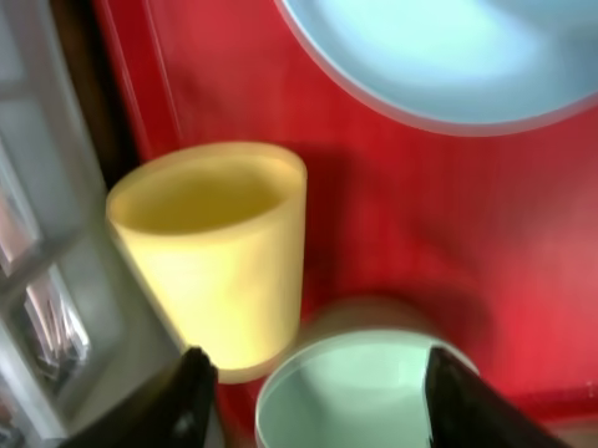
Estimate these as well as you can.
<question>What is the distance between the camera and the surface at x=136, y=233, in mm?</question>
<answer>138 mm.</answer>
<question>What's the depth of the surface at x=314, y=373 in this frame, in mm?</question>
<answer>248 mm.</answer>
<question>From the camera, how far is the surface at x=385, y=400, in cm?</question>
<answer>25.7 cm.</answer>
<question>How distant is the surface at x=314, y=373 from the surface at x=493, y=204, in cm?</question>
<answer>14.4 cm.</answer>
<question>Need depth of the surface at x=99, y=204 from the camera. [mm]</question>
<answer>162 mm.</answer>
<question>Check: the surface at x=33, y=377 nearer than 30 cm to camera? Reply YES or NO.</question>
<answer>YES.</answer>
